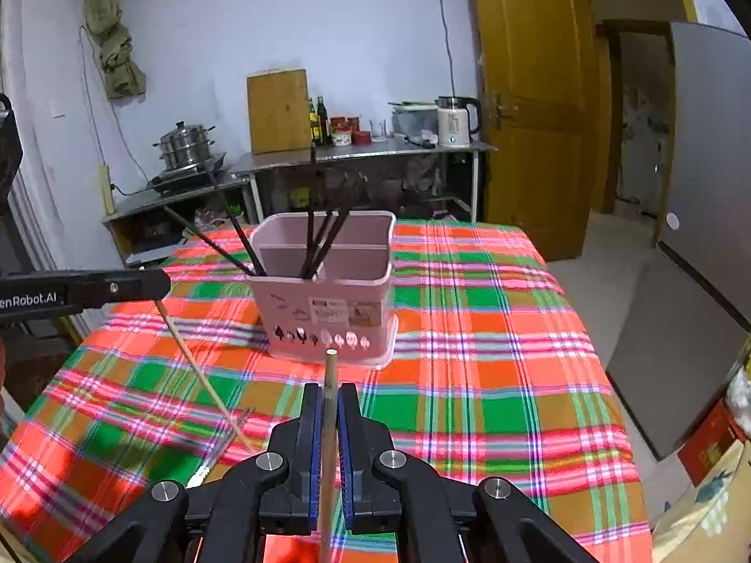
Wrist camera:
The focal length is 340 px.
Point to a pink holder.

<329, 298>

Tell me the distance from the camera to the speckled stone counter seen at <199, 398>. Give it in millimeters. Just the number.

speckled stone counter not found

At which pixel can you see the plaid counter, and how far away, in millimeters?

<492, 408>, 288 mm

